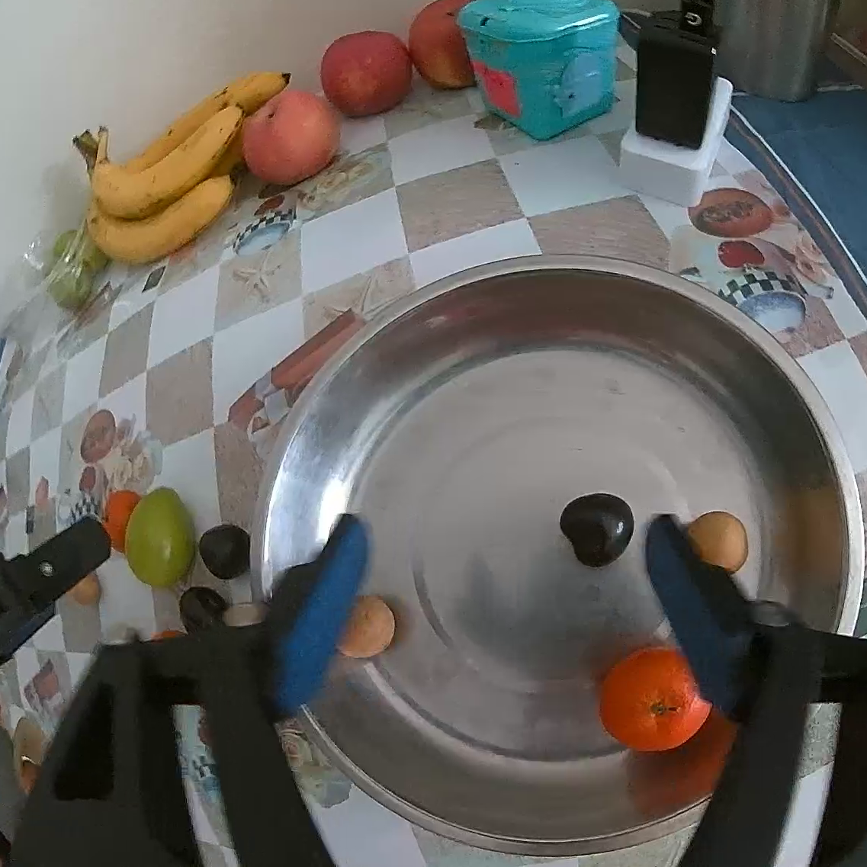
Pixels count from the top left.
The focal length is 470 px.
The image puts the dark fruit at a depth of sixteen centimetres.
